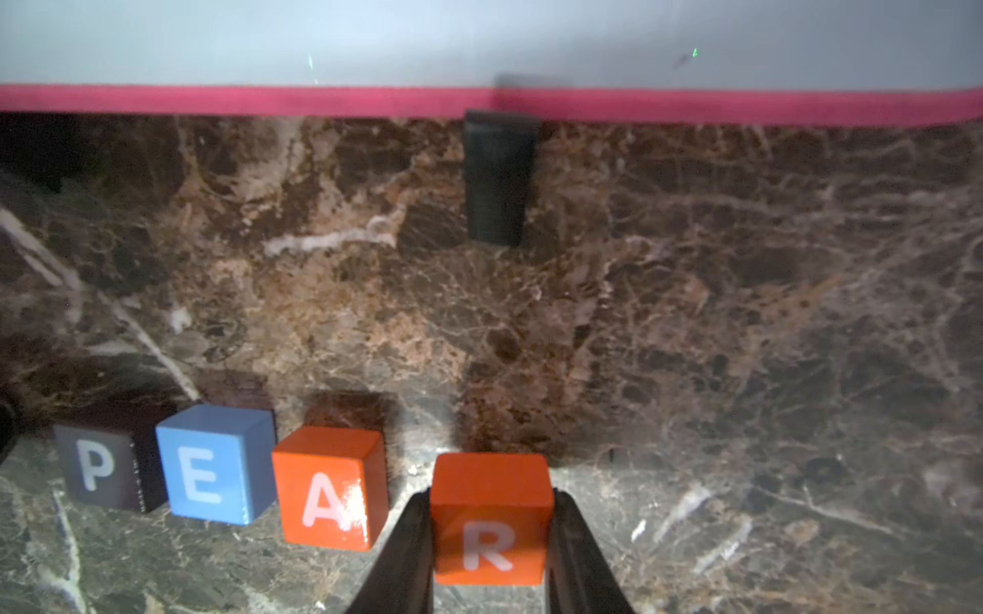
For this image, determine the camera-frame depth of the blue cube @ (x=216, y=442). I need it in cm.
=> 10.6 cm
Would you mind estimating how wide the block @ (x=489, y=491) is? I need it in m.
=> 0.028 m
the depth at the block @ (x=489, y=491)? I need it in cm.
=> 8.4 cm
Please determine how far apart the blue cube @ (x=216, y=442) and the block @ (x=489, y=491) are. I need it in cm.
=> 8.7 cm
